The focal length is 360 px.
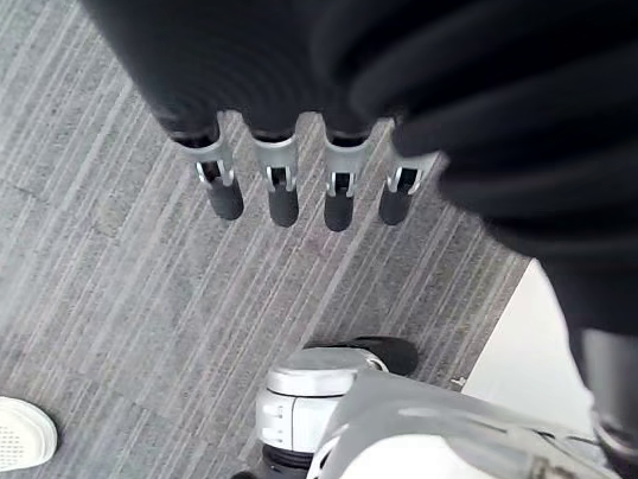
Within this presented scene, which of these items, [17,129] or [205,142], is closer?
[205,142]

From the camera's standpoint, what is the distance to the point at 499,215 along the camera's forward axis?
0.09 m

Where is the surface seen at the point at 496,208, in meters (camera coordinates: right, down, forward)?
(0.042, -0.007, 0.084)

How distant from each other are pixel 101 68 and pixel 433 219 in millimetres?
605

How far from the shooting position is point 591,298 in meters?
0.08

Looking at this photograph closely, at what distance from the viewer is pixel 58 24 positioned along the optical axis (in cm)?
64.9

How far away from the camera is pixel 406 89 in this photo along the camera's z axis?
68mm

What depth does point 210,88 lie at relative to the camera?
83 millimetres

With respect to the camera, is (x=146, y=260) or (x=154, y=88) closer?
(x=154, y=88)

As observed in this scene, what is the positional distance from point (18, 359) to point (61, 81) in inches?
18.82

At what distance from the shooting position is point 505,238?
0.284 ft

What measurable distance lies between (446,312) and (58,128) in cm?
71.4

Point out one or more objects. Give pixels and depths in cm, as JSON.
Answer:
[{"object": "grey striped floor", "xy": [89, 268], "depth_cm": 62.6}]

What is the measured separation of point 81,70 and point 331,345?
619mm

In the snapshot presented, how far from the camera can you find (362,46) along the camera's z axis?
6.4 cm

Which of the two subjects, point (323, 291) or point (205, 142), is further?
point (323, 291)

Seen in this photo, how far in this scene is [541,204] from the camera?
0.248ft

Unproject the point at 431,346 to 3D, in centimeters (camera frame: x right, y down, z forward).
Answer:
(18.5, 17.6, 56.6)
